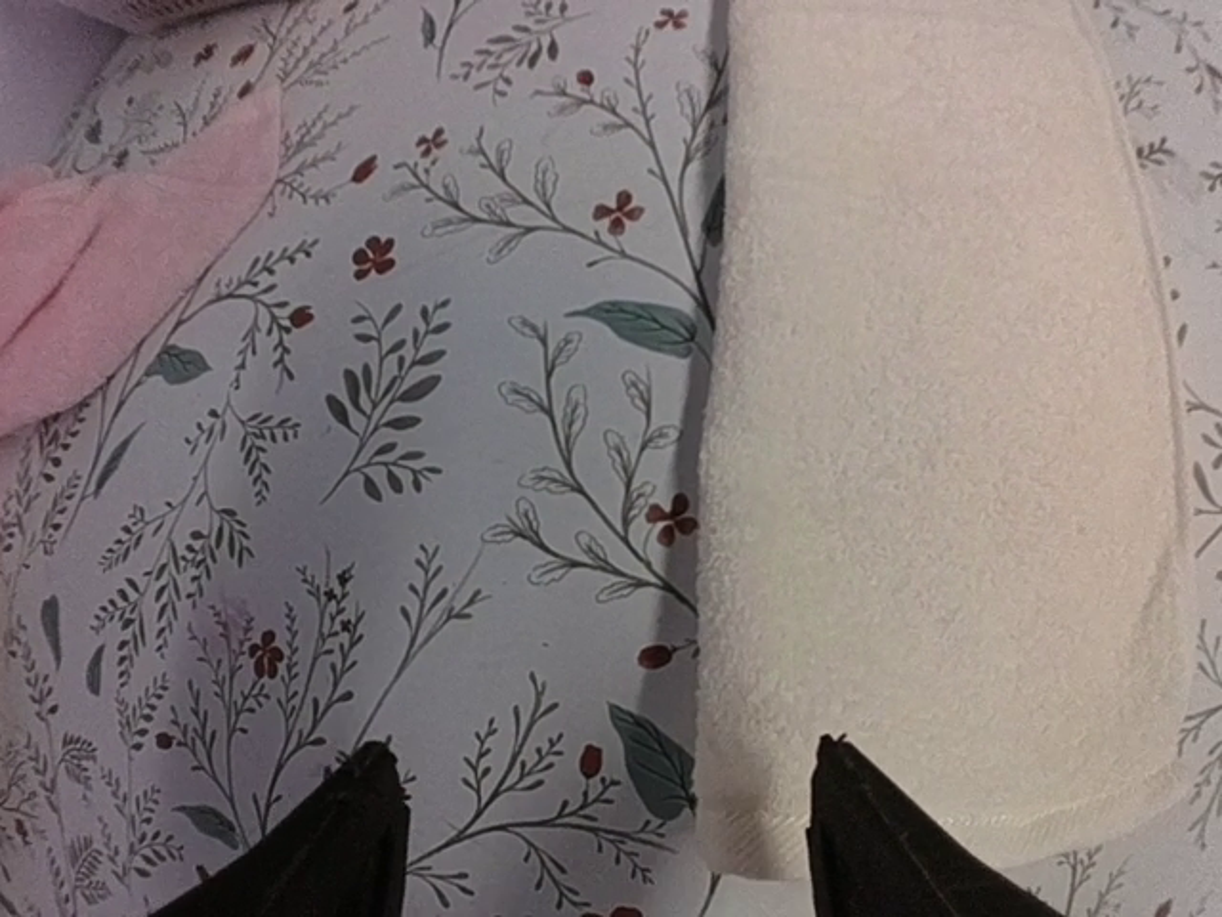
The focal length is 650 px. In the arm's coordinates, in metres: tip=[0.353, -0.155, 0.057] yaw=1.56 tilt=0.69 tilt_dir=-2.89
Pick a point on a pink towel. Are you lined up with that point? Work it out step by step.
Pink towel: pixel (100, 253)
Spot straight below the gripper: (657, 716)
Error right in the picture ~ -0.223 m
Error up in the picture ~ 0.156 m
Picture right, in the arm's axes = (cos(yaw), sin(yaw)) = (cos(1.56), sin(1.56)) = (0.011, 1.000)
Picture up, in the arm's axes = (-sin(yaw), cos(yaw)) = (-1.000, 0.011)
Move = error right * picture right + error up * picture up = -0.223 * (0.011, 1.000) + 0.156 * (-1.000, 0.011) = (-0.158, -0.221) m
New position = tip + move = (0.353, -0.155) + (-0.158, -0.221) = (0.195, -0.376) m
Distance to move = sqrt((-0.158)**2 + (-0.221)**2) = 0.272 m
Lined up (within 0.02 m)? 0.272 >= 0.02, so no
